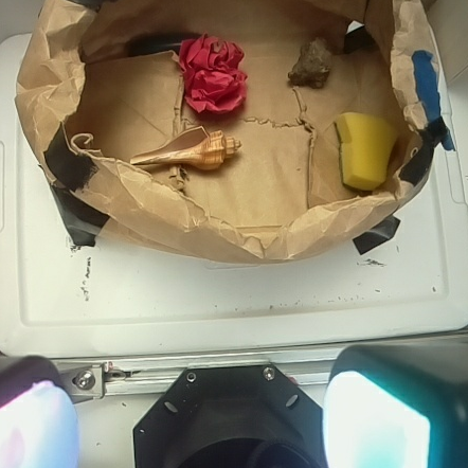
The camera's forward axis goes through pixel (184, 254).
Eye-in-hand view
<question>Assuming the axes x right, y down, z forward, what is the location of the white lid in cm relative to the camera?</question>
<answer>3.9, 3.8, 27.8</answer>
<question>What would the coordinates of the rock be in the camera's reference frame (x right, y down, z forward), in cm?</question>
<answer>10.2, -15.4, 27.2</answer>
